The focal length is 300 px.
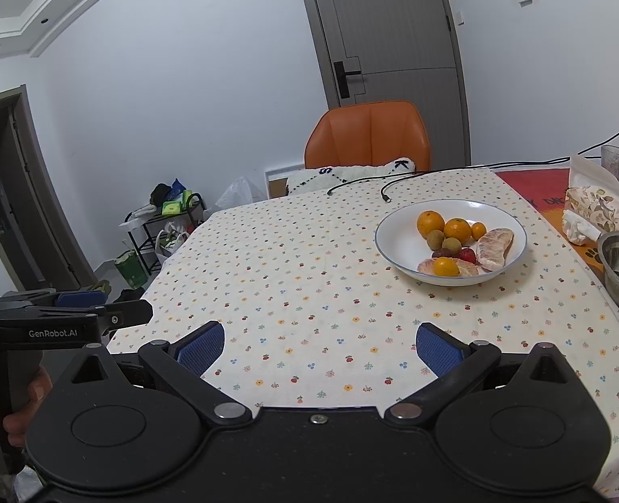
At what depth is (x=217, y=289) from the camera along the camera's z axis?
439 mm

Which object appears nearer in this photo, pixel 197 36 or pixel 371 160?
pixel 371 160

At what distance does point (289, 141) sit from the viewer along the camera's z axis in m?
1.82

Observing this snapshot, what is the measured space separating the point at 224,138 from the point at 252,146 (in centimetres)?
20.2

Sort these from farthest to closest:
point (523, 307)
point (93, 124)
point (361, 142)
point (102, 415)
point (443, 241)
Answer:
1. point (93, 124)
2. point (361, 142)
3. point (443, 241)
4. point (523, 307)
5. point (102, 415)

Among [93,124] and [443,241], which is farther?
[93,124]

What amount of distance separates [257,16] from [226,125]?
2.490 feet

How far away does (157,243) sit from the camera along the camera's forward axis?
187.2 cm

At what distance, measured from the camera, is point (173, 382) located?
0.07 metres

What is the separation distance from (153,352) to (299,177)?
3.445 feet

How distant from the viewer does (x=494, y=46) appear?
3.262 ft

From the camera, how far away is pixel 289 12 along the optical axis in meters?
1.39

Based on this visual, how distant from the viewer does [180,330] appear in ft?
1.23

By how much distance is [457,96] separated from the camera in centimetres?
154.2

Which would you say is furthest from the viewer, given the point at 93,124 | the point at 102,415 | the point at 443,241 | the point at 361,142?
the point at 93,124

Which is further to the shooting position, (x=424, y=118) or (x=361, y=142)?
(x=424, y=118)

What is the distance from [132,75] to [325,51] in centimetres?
136.4

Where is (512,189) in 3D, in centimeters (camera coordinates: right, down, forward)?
(41.2, -12.7, 50.2)

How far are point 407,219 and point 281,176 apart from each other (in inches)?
60.30

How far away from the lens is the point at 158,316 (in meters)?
0.41

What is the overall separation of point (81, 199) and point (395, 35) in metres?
2.79

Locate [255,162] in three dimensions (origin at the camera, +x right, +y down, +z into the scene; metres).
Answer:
(-0.357, -0.586, 1.903)

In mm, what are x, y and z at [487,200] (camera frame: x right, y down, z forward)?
(334, -98, 491)
